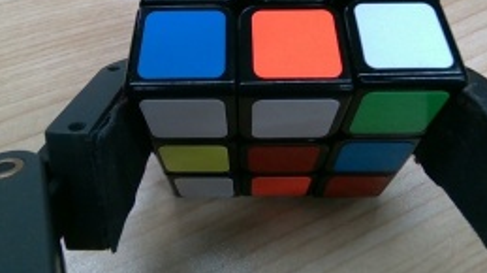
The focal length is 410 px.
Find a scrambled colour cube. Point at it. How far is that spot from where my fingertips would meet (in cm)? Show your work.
Where the fingertips would meet: pixel (276, 84), depth: about 11.2 cm
Scrambled colour cube: pixel (284, 21), depth: about 7.1 cm
Forward = object depth - fingertip depth = 7.1 - 11.2 = -4.1 cm
Right of the fingertips: about -0.2 cm
Down from the fingertips: about -1.2 cm
Straight-line distance = sqrt(forward^2 + right^2 + down^2) = sqrt((-4.1)^2 + (-0.2)^2 + (-1.2)^2) = 4.3 cm
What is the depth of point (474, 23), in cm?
14.6
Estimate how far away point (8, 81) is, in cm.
13.4
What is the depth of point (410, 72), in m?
0.07
